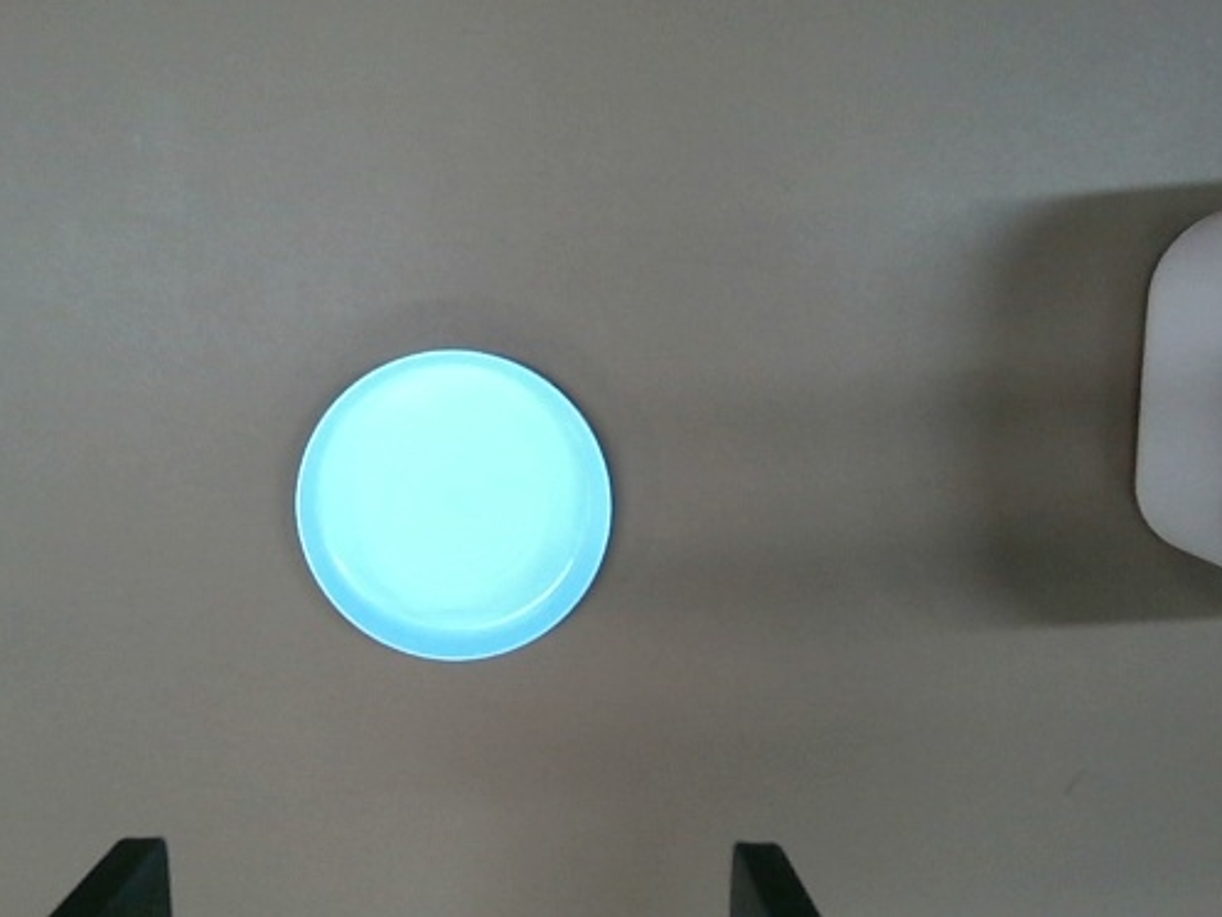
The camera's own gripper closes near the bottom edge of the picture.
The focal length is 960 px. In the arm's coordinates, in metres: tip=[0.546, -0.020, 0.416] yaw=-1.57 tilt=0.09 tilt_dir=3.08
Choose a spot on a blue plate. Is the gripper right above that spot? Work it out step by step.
Blue plate: at (451, 505)
Spot straight below the gripper: (496, 518)
Gap right in the image ~ -0.027 m
Gap up in the image ~ 0.009 m
Image right, in the arm's axes = (cos(yaw), sin(yaw)) = (cos(-1.57), sin(-1.57)) = (0.001, -1.000)
Image up, in the arm's axes = (-sin(yaw), cos(yaw)) = (1.000, 0.001)
Move = gap right * image right + gap up * image up = -0.027 * (0.001, -1.000) + 0.009 * (1.000, 0.001) = (0.009, 0.027) m
Target = tip + move = (0.546, -0.020) + (0.009, 0.027) = (0.555, 0.007) m
Distance to move = sqrt(0.009**2 + 0.027**2) = 0.028 m
Lined up (within 0.02 m)? 0.028 >= 0.02, so no
